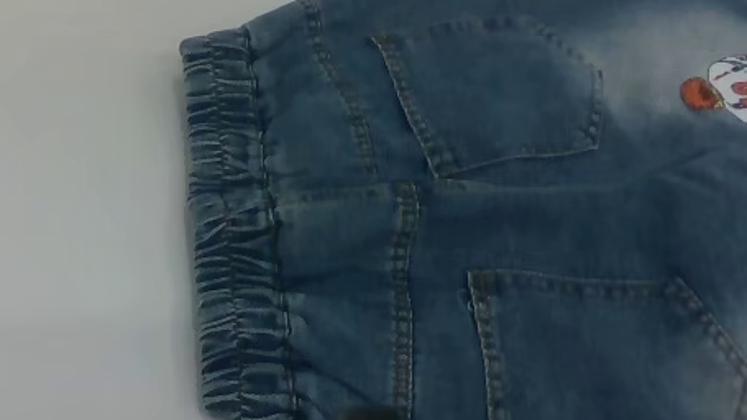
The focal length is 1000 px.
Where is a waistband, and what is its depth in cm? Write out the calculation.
Pixel: (235, 230)
Opposite edges: (194, 234), (278, 226)
Span in the image = √((278 - 194)² + (234 - 226)²) = 84 px
Actual span ≈ 4.2 cm
Distance = focal length × actual span / span in the image = 1000 × 4.2 / 84 = 50.0 cm
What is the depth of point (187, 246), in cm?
51.7
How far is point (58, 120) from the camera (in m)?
0.562
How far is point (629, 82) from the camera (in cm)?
58.9
